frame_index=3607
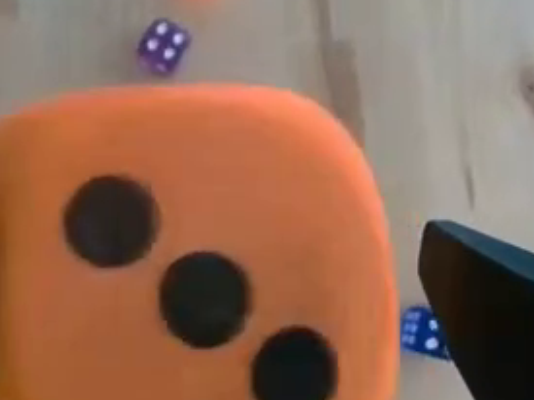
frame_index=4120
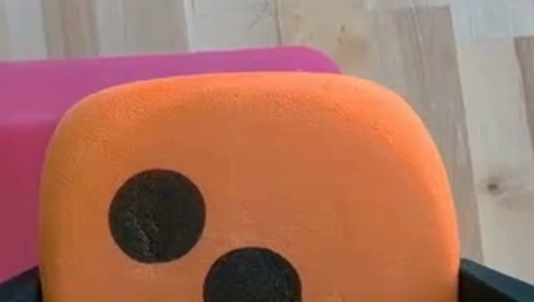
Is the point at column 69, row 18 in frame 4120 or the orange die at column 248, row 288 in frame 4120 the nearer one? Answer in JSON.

{"result": "orange die at column 248, row 288 in frame 4120"}

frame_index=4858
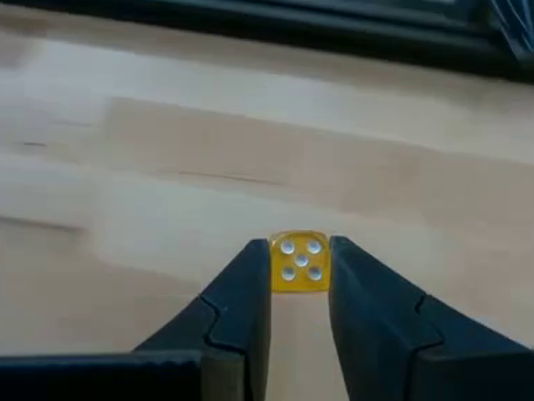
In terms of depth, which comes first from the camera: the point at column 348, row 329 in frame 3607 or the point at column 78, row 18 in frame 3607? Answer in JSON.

{"result": "point at column 348, row 329 in frame 3607"}

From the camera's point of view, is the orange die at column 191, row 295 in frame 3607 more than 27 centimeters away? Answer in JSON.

{"result": false}

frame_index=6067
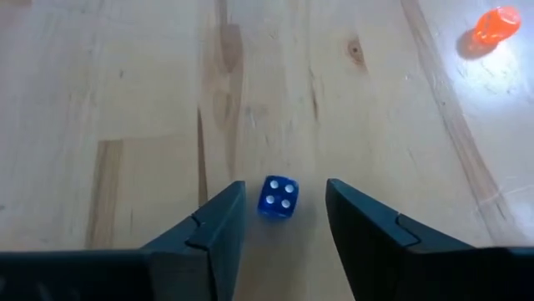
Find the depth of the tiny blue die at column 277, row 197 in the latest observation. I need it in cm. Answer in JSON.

{"result_cm": 10.2}

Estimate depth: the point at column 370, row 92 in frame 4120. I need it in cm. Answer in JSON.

{"result_cm": 9.4}

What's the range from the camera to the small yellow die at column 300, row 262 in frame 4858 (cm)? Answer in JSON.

{"result_cm": 10.8}

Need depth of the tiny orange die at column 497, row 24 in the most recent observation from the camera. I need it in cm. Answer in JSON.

{"result_cm": 14.7}

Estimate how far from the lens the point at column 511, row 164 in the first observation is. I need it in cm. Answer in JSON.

{"result_cm": 22.7}

